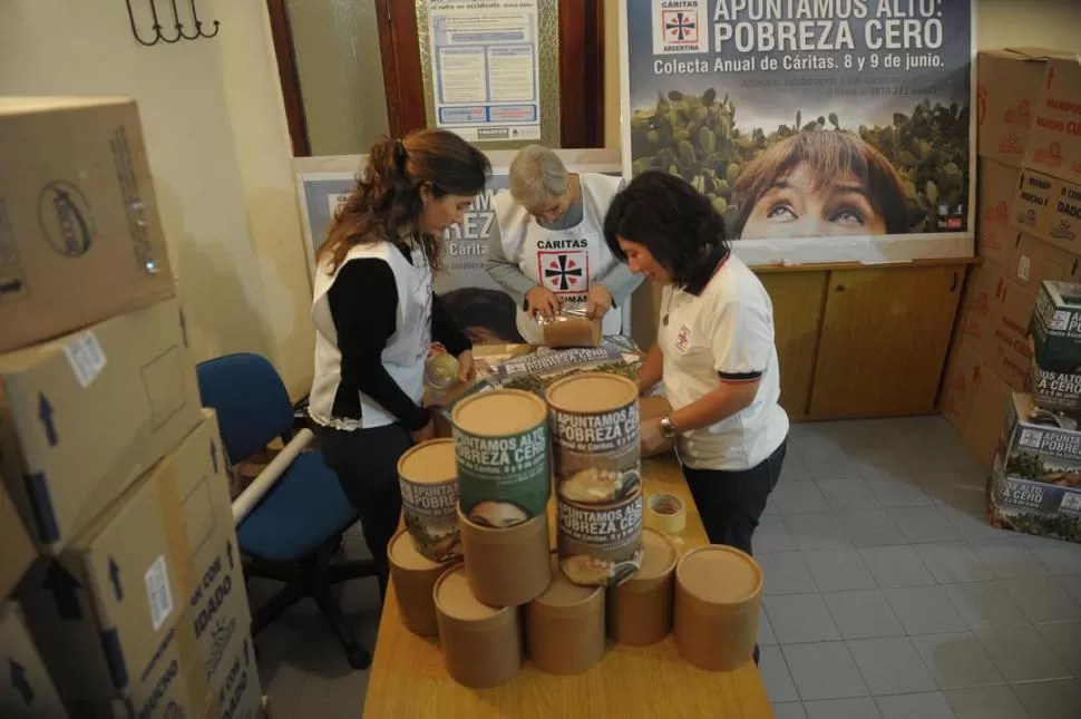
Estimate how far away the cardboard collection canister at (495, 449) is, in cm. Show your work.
Edges: (500, 388), (500, 527)
Actual span ≈ 20.4 cm
Span in the image = 527 - 388 = 139 px
Focal length ≈ 750 px
Distance from the camera = focal length · actual span / span in the image = 750 · 20.4 / 139 = 110.1 cm
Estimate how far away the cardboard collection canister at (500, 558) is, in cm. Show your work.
Edges: (460, 516), (548, 586)
Actual span ≈ 17.6 cm
Span in the image = √((548 - 460)² + (586 - 516)²) = 112 px
Distance from the camera = focal length · actual span / span in the image = 750 · 17.6 / 112 = 117.9 cm
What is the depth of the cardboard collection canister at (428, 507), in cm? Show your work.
Edges: (424, 442), (437, 562)
Actual span ≈ 20.7 cm
Span in the image = √((437 - 424)² + (562 - 442)²) = 121 px
Distance from the camera = focal length · actual span / span in the image = 750 · 20.7 / 121 = 128.3 cm
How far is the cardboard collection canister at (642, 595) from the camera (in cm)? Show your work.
Edges: (647, 528), (636, 646)
Actual span ≈ 20.4 cm
Span in the image = √((647 - 636)² + (646 - 528)²) = 119 px
Distance from the camera = focal length · actual span / span in the image = 750 · 20.4 / 119 = 128.6 cm
